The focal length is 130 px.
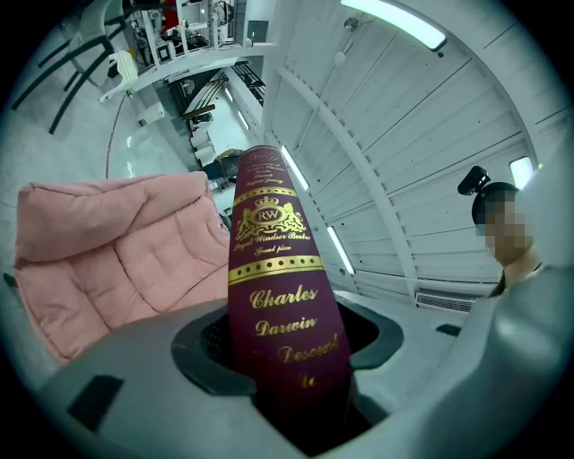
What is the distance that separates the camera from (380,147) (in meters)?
1.436

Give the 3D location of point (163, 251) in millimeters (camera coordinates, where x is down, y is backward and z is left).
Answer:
(96, -438, 511)

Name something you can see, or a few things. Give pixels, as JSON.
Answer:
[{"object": "pink seat", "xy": [108, 252]}]

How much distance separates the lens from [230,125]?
4088 mm

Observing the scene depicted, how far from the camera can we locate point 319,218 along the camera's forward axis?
3631 millimetres

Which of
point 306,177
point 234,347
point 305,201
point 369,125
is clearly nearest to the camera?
point 234,347

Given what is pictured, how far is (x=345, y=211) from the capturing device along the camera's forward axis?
2675mm

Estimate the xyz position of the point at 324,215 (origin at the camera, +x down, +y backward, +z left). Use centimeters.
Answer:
(-33.0, -347.7, -93.9)

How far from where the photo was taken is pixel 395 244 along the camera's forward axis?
5.585 feet

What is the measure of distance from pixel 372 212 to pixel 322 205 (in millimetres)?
1424

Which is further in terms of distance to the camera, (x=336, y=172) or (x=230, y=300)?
(x=336, y=172)

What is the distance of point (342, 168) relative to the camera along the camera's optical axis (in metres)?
2.229

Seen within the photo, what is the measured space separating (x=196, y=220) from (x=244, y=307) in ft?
2.023

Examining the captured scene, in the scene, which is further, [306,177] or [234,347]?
[306,177]

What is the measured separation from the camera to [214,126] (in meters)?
3.957

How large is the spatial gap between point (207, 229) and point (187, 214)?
0.361 feet

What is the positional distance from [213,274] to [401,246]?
7.612 feet

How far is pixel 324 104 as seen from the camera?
5.672 ft
